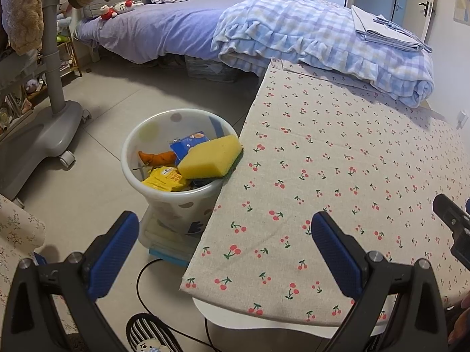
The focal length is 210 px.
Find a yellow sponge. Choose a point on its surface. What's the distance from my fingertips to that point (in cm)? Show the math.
Where the fingertips would meet: at (224, 209), depth ≈ 13.1 cm
Yellow sponge: at (211, 158), depth ≈ 25.7 cm
Ahead = object depth − fingertip depth = 25.7 − 13.1 = 12.6 cm
Right of the fingertips ≈ -1.6 cm
Down from the fingertips ≈ -3.1 cm
Distance = √(ahead² + right² + down²) = √(12.6² + (-1.6)² + (-3.1)²) = 13.1 cm
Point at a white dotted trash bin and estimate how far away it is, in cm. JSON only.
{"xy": [185, 211], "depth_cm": 30.1}
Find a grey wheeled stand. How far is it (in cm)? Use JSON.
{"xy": [47, 136], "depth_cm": 60.6}
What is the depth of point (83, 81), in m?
1.158
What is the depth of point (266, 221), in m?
0.223
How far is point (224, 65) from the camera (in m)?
0.980
